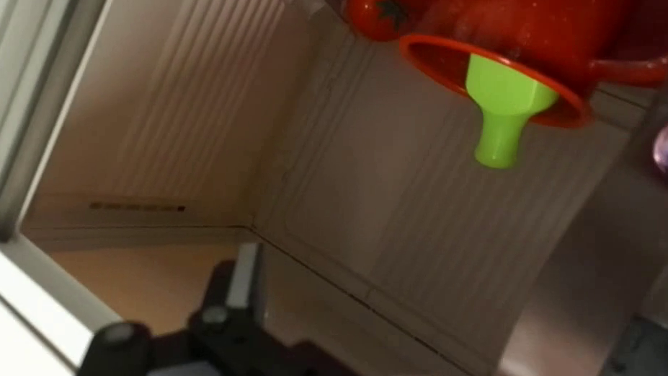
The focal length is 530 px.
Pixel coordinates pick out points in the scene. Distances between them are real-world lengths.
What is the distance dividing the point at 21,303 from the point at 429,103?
0.350 meters

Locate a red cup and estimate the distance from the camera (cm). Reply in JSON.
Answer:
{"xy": [527, 7], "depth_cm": 21.2}

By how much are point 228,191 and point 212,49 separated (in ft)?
0.473

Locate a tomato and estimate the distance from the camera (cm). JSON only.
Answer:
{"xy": [377, 11], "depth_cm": 43.4}

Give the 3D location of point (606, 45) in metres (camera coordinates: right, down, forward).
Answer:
(0.110, -0.058, 0.223)

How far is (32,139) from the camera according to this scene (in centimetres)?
21.9

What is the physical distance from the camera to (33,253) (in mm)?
221

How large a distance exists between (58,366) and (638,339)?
19.5 centimetres

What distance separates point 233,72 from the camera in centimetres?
39.7

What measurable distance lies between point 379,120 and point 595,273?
1.176 feet

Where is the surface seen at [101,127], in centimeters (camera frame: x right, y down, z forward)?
(-13.8, -3.6, 30.9)

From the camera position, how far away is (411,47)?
0.862 ft

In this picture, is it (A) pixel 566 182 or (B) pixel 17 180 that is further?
(A) pixel 566 182

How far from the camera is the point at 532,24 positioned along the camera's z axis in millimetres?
212

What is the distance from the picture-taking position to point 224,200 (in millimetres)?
468

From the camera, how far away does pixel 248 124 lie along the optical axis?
0.449m

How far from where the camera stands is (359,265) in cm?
48.0

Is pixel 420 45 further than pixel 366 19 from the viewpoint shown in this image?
No

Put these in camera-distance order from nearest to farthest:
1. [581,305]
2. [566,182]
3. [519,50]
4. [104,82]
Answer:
[581,305] → [519,50] → [104,82] → [566,182]
